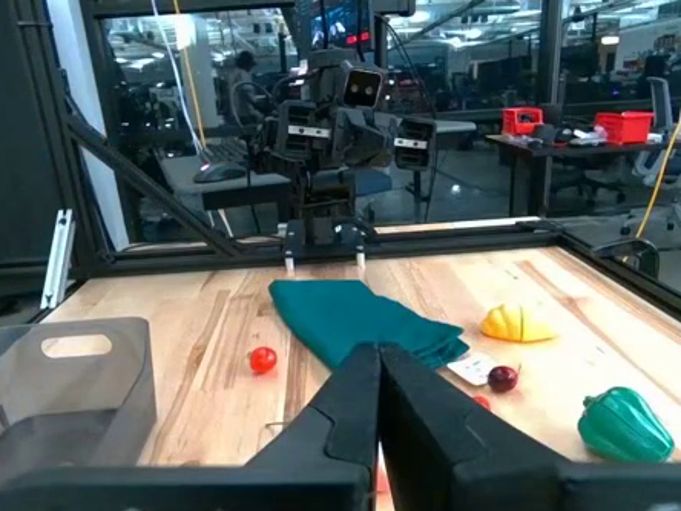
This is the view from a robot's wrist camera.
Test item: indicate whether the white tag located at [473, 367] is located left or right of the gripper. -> Right.
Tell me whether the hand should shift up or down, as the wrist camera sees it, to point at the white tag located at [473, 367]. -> Down.
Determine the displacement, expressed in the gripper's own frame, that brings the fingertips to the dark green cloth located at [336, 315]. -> 0.9 cm to the left, then 18.1 cm down, then 41.2 cm forward.
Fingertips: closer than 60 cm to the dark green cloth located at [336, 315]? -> Yes.
